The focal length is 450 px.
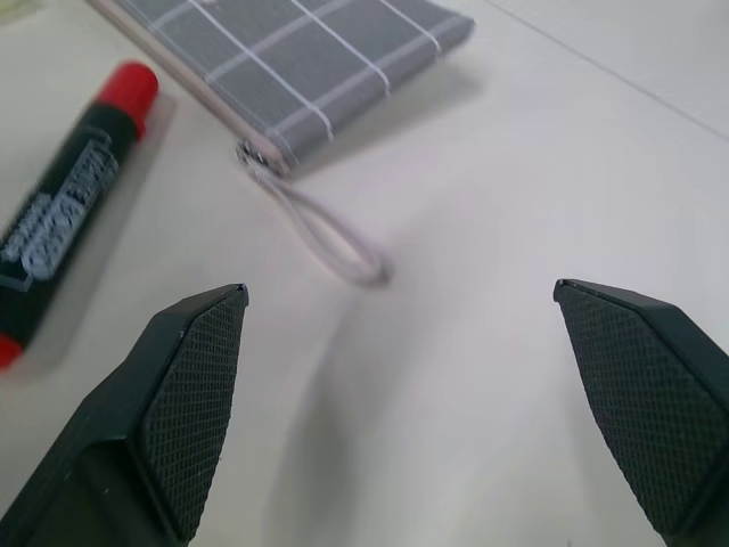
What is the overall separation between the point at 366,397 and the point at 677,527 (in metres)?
0.083

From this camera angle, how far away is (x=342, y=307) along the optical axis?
147mm

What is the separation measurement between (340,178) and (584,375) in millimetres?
106

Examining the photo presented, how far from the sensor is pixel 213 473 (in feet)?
0.244

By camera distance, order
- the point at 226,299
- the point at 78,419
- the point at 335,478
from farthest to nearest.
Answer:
the point at 335,478
the point at 226,299
the point at 78,419

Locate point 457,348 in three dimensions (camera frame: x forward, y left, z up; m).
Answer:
(0.141, -0.031, -0.024)

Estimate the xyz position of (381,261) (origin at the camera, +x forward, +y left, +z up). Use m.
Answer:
(0.153, -0.008, 0.004)

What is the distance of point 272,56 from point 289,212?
7.8 cm

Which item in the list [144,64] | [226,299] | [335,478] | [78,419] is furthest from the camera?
[144,64]

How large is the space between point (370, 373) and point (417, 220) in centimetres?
5.9

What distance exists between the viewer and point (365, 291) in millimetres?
151

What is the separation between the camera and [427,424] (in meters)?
0.130

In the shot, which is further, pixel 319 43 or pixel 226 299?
pixel 319 43

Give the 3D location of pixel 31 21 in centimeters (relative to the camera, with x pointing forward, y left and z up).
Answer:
(18.2, 13.4, 10.3)

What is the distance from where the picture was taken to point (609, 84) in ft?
0.820

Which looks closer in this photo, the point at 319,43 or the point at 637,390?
the point at 637,390

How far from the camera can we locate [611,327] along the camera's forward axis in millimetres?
81

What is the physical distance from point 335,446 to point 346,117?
12.2 centimetres

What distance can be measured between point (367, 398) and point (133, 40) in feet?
0.589

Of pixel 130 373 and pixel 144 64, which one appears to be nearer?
pixel 130 373

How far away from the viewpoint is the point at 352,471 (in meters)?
0.124

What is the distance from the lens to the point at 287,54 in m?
0.191

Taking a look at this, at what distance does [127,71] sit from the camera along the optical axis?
0.172 metres
